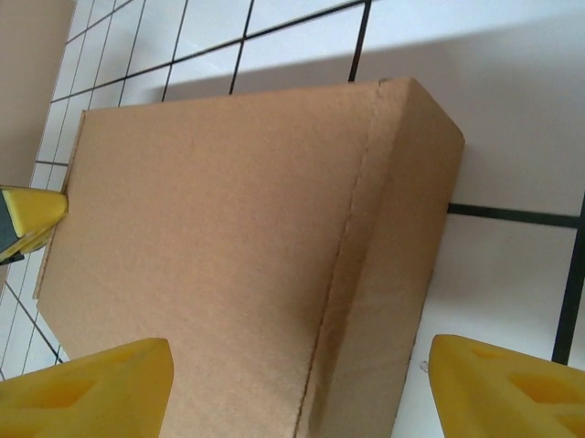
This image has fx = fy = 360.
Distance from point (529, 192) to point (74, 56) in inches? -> 25
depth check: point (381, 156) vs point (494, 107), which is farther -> point (494, 107)
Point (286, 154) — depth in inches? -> 5
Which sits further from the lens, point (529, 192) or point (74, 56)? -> point (74, 56)
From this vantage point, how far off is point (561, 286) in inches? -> 4
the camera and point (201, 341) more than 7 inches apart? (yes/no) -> no
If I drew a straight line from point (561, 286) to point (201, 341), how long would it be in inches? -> 5
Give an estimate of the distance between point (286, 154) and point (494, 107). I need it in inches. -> 3
